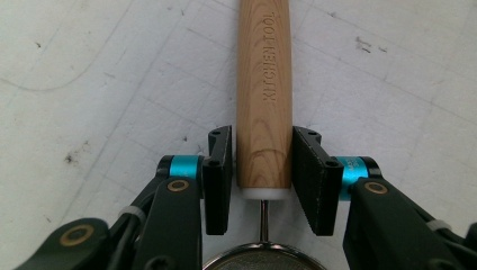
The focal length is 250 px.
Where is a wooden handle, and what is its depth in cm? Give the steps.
Position in the image: (263, 83)
Endpoints: (237, 94), (290, 94)
Size in pixels = 290 - 237 = 53 px
Physical size: about 1.9 cm
Depth = focal length * physical size / size in pixels = 250 * 1.9 / 53 = 9.0 cm
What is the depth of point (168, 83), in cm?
11.4
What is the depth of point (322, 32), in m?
0.118
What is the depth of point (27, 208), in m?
0.106
